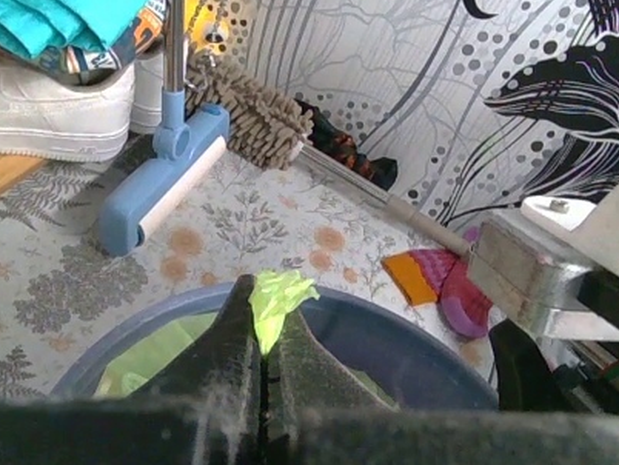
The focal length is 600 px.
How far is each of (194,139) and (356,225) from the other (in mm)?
240

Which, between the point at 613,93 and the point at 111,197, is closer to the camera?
the point at 111,197

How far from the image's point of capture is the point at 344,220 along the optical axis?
2.556 feet

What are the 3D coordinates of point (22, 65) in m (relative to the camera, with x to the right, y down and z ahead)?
(-0.273, -0.159, 0.551)

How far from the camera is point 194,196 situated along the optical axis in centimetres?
70.4

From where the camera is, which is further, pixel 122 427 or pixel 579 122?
pixel 579 122

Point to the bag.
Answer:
(282, 296)

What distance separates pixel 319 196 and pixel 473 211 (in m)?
0.245

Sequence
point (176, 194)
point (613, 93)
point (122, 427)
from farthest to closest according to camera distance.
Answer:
point (613, 93)
point (176, 194)
point (122, 427)

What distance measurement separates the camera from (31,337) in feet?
1.692

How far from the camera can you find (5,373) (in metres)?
0.485

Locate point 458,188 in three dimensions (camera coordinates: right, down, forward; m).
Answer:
(0.213, -0.063, 0.877)

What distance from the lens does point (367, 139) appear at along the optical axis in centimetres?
90.0

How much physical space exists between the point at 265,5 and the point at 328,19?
98 millimetres

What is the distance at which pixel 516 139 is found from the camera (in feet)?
2.633

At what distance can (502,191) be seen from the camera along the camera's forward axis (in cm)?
85.1

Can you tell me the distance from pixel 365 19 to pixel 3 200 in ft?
1.656

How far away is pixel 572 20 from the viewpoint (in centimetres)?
69.8
